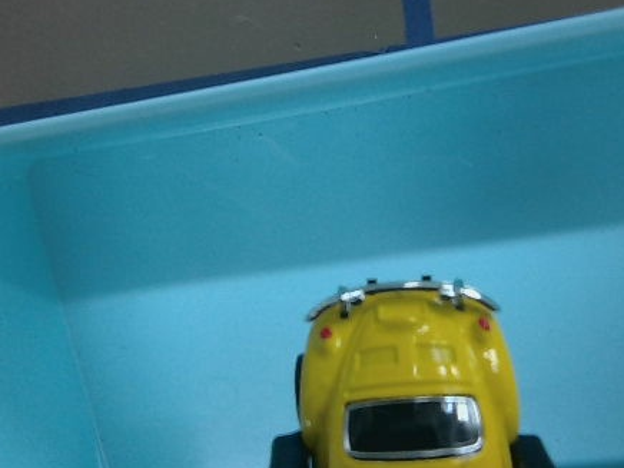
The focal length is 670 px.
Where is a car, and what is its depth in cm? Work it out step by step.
Pixel: (407, 390)
Endpoints: (301, 426), (518, 426)
Span in pixels = 518 − 301 = 217 px
Real span ≈ 4.7 cm
Depth = focal length × real span / span in pixels = 670 × 4.7 / 217 = 14.5 cm
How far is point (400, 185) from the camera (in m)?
0.255
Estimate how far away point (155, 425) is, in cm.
29.7
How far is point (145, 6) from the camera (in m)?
0.260
